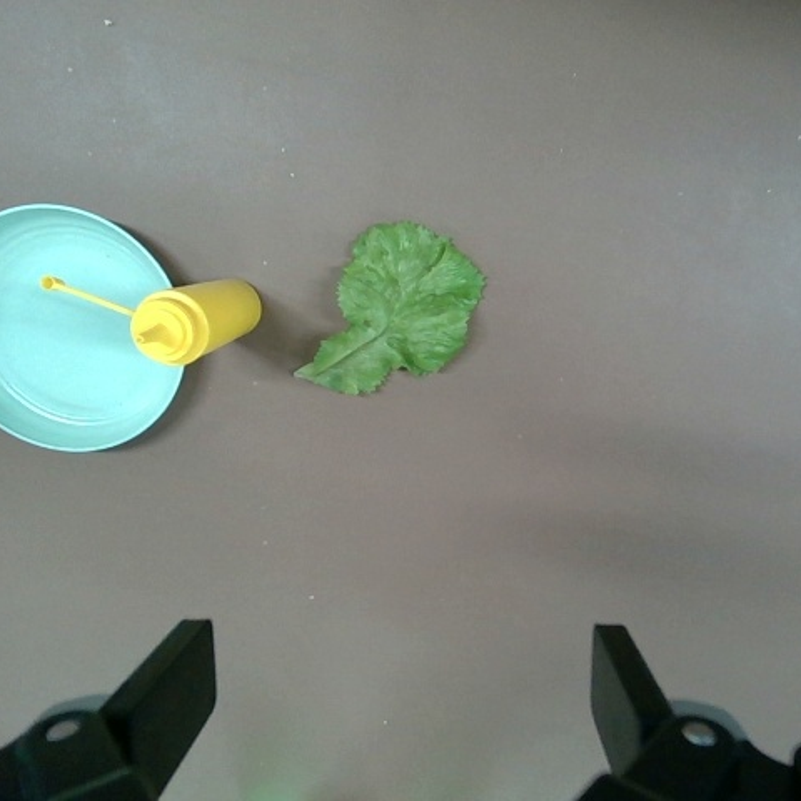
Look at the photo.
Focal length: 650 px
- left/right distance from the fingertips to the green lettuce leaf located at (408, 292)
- 0.021 m left
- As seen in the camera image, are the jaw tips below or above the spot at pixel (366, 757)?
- above
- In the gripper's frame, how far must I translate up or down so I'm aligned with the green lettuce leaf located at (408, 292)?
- 0.107 m up
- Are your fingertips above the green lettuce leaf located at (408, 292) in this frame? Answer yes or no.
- no
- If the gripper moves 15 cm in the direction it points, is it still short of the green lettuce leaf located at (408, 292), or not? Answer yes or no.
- yes
